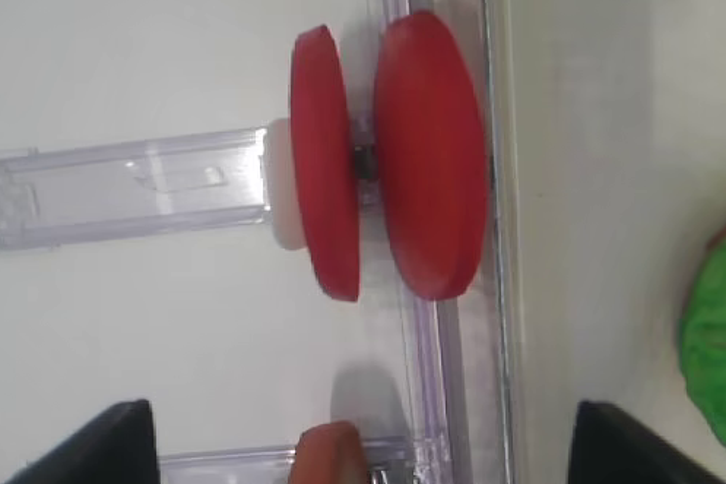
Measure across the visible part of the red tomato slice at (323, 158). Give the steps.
Physical size ≈ 7.3 cm
Edge pixels: (309, 31), (339, 298)
Apparent size = √((339 - 309)² + (298 - 31)²) = 269 px
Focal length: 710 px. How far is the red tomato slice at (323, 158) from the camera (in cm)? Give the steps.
Depth = focal length · physical size / apparent size = 710 · 7.3 / 269 = 19.3 cm
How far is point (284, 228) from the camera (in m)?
0.215
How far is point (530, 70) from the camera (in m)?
0.247
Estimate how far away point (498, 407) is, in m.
0.279
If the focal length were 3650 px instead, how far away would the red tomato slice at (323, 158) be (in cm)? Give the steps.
Depth = focal length · physical size / apparent size = 3650 · 7.3 / 269 = 99.1 cm
